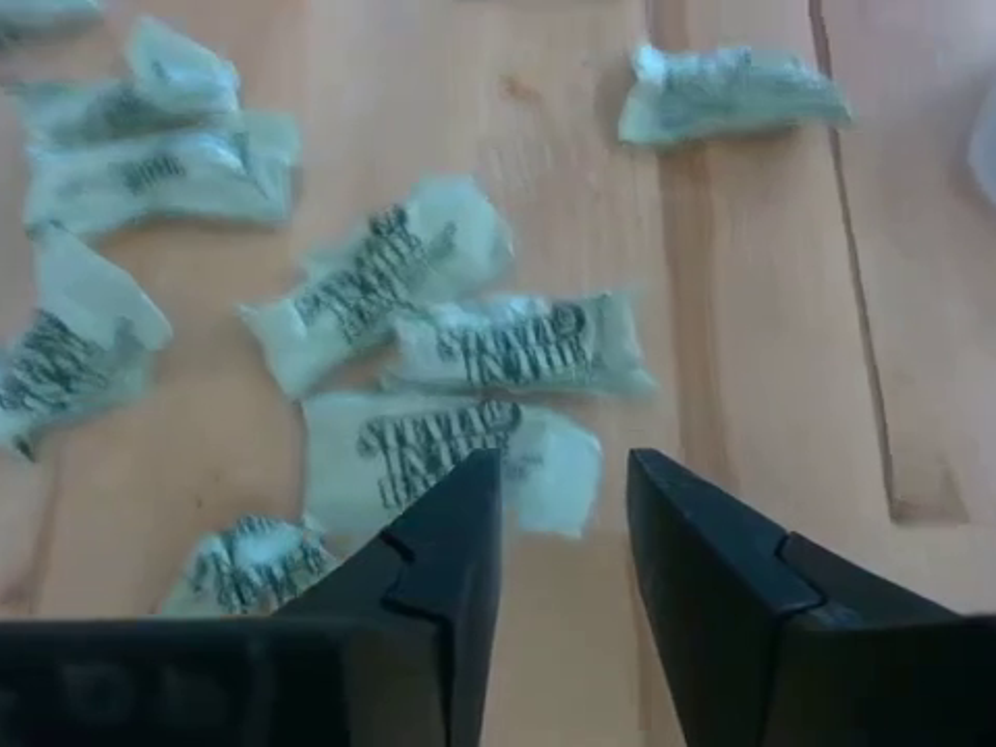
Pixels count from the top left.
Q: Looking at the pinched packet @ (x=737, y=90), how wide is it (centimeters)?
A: 2.0 centimeters
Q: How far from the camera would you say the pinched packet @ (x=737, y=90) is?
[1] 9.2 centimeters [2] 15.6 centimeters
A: 2
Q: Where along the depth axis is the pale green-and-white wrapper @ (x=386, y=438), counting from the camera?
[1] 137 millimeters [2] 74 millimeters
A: 1
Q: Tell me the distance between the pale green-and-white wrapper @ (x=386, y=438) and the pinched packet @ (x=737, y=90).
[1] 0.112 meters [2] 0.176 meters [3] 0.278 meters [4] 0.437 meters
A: 1
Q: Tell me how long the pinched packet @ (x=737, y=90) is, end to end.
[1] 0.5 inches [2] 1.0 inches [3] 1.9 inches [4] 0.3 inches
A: 3
